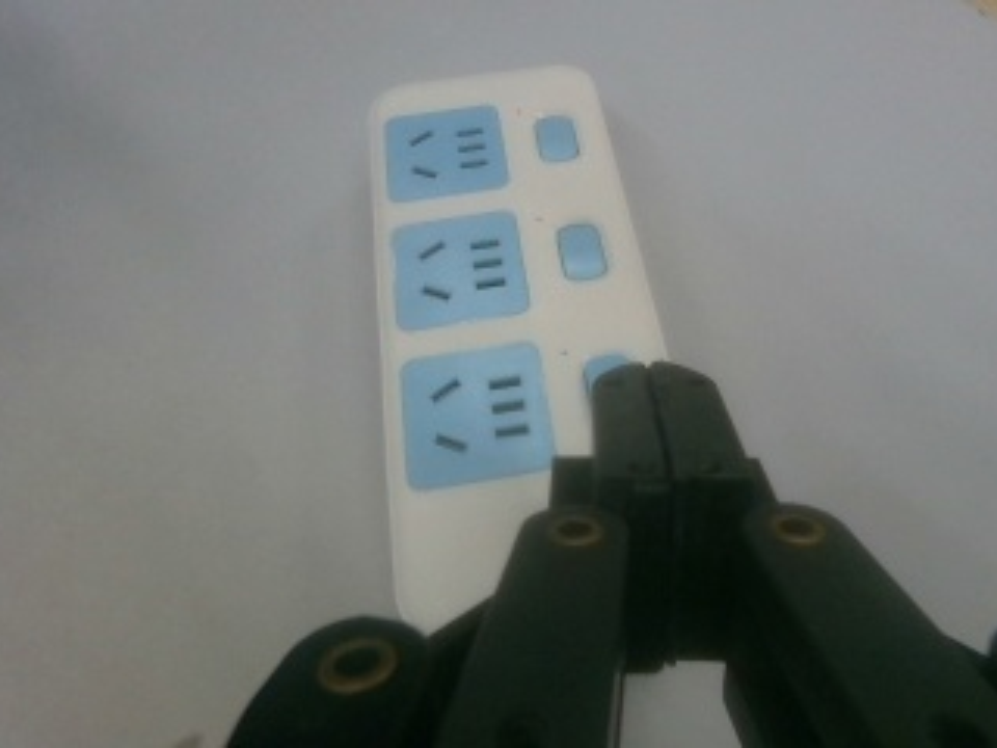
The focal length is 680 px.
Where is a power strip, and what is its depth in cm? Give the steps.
Pixel: (518, 313)
Edge pixels: (383, 353), (663, 338)
Span in the image = √((663 − 383)² + (353 − 338)²) = 280 px
Real span ≈ 7.0 cm
Depth = focal length × real span ÷ span in the image = 680 × 7.0 ÷ 280 = 17.0 cm
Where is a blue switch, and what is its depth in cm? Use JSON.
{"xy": [577, 238], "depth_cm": 18.4}
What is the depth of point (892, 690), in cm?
5.1
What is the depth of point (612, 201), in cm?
19.0
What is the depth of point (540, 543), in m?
0.071
